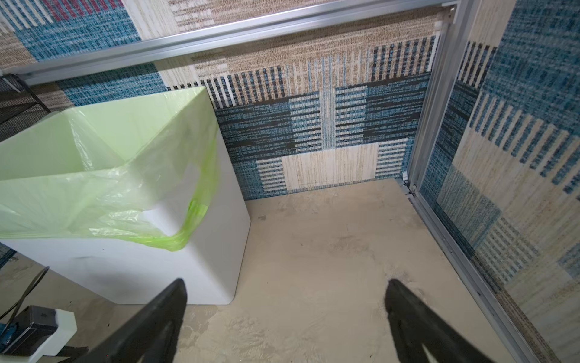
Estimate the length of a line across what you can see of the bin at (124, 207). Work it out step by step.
True size ~ 36.5 cm
Edges: (124, 99), (124, 303)
Apparent size = 303 - 99 = 204 px
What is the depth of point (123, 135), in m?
0.396
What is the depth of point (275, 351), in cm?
32.9
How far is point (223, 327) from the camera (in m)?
0.365
